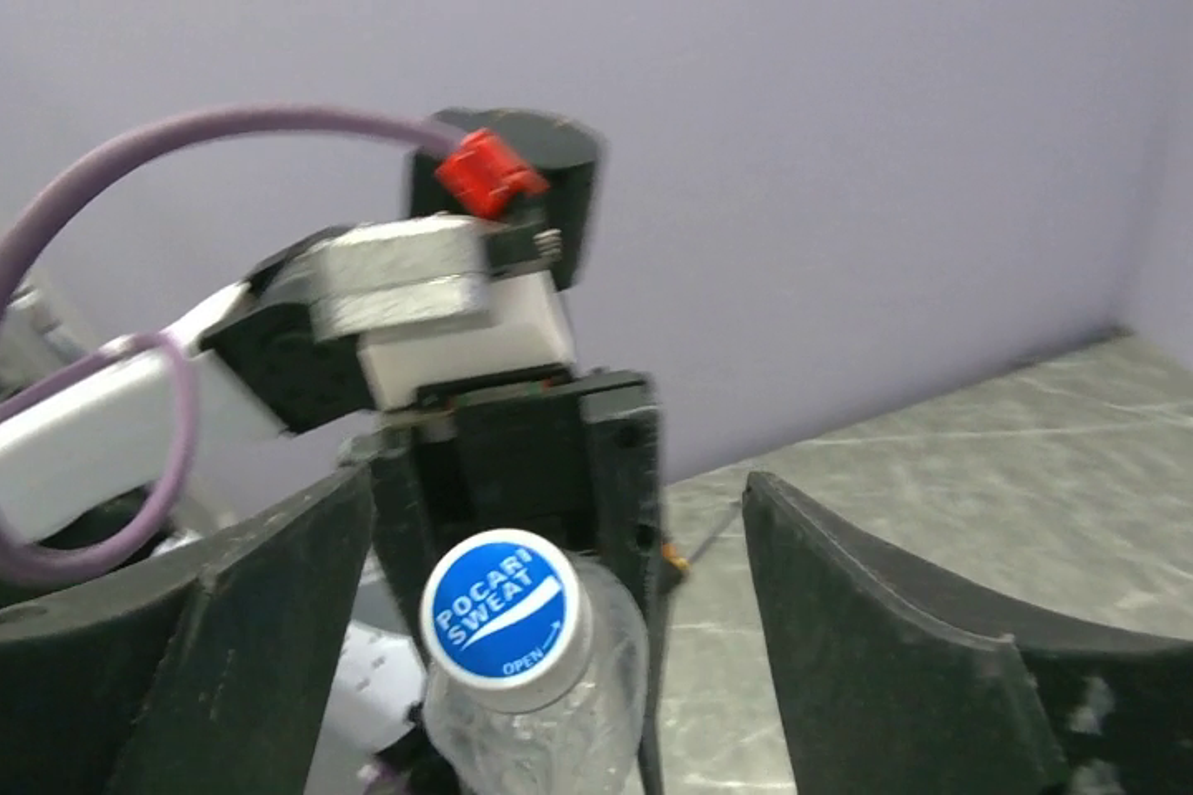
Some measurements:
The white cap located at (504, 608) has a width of 3.4 cm.
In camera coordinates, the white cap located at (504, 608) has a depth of 13.0 cm.
